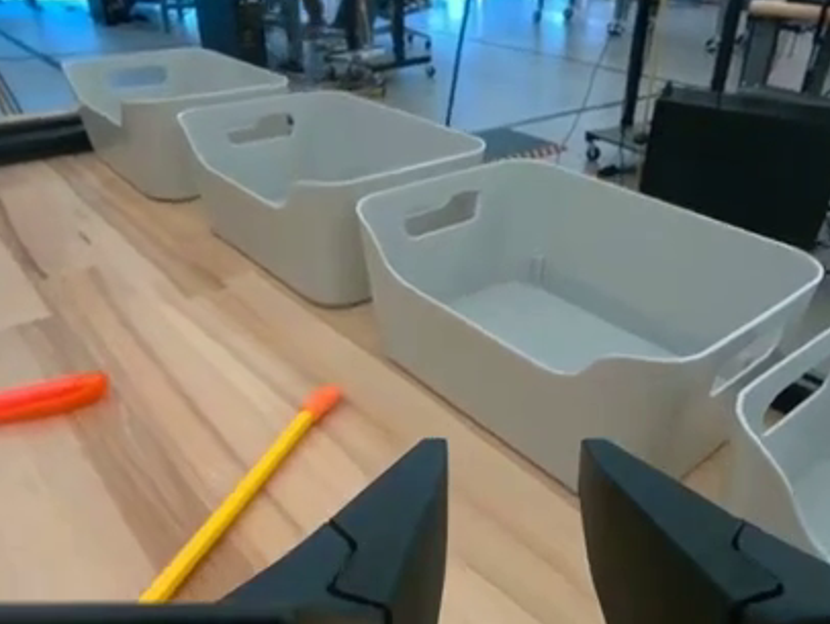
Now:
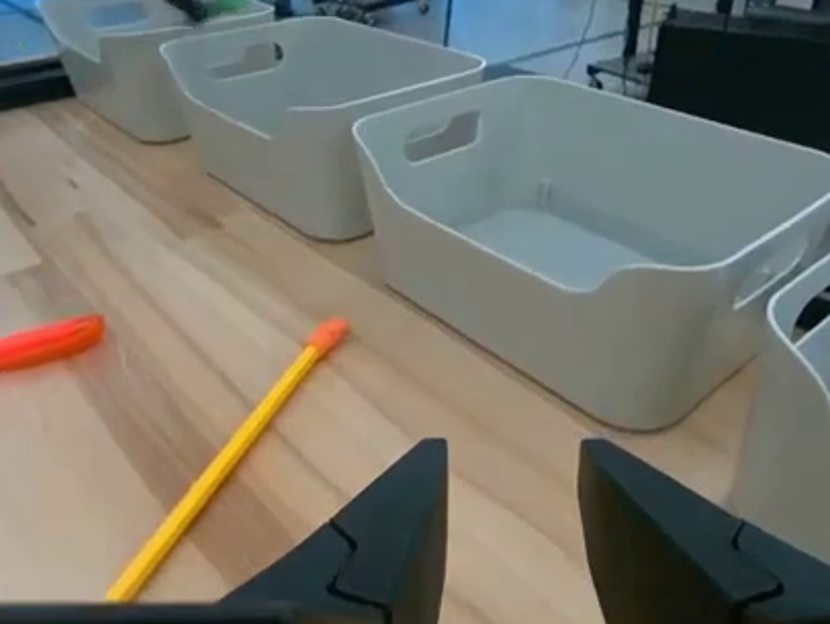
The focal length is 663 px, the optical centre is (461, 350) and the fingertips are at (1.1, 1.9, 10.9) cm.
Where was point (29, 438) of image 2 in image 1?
[28, 492]
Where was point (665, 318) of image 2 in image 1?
[643, 403]
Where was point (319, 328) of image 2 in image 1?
[315, 393]
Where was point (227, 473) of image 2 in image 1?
[220, 535]
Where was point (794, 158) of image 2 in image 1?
[770, 254]
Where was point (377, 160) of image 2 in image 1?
[378, 236]
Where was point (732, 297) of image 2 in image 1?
[710, 384]
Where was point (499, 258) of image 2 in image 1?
[491, 338]
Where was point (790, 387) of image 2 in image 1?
[756, 477]
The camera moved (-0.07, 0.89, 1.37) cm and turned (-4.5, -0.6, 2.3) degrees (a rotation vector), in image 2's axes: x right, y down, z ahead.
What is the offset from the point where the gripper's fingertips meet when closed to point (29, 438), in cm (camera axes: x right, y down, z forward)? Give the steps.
In image 1: (28, 492)
Lens distortion: small
With the camera's turn undone = (28, 492) rotated by (4.5, 0.6, -2.3) degrees = (49, 454)
Shift in x = 49 - 29 = 20 px
Pixels from centre = 49 - 461 = -412 px
Depth = (focal length × move right - pixels from centre × move ahead) / shift = (663 × (-0.07) - (-412) × 1.37) / 20 = (-46.41 - (-564.44)) / 20 = 518.03 / 20 = 25.9 cm
Right of the camera ≈ -17.1 cm
Down from the camera ≈ 3.5 cm
Offset = (right, down, depth) - fingertips = (-17.1, 3.5, 25.9) - (1.1, 1.9, 10.9) = (-18.2, 1.6, 15.0) cm
Between the fingers? no
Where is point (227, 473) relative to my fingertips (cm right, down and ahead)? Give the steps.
In image 1: (220, 535)
Lens distortion: small
With the camera's turn undone = (220, 535) rotated by (4.5, 0.6, -2.3) degrees = (239, 489)
Shift in y = 489 - 473 = 16 px
Pixels from centre = 489 - 350 = 139 px
Depth = (focal length × move down - pixels from centre × move ahead) / shift = (663 × 0.89 - 139 × 1.37) / 16 = (590.07 - 190.43) / 16 = 399.64 / 16 = 25.0 cm
Right of the camera = (x - centre x) × depth / focal length = (227 - 461) × 25.0 / 663 = -8.8 cm
Down from the camera = (y - centre y) × depth / focal length = (473 - 350) × 25.0 / 663 = 4.6 cm
Offset = (right, down, depth) - fingertips = (-8.8, 4.6, 25.0) - (1.1, 1.9, 10.9) = (-9.9, 2.7, 14.1) cm
Between the fingers? no
